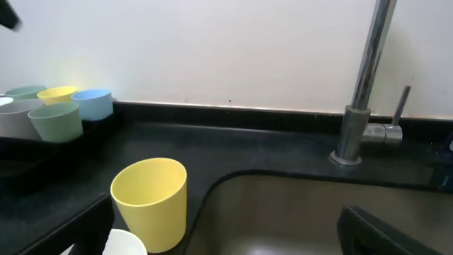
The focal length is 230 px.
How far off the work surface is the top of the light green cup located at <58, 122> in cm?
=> around 8.3 cm
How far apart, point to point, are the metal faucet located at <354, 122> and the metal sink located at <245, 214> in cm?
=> around 21.3 cm
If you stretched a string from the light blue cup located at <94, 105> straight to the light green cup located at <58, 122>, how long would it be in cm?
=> around 8.7 cm
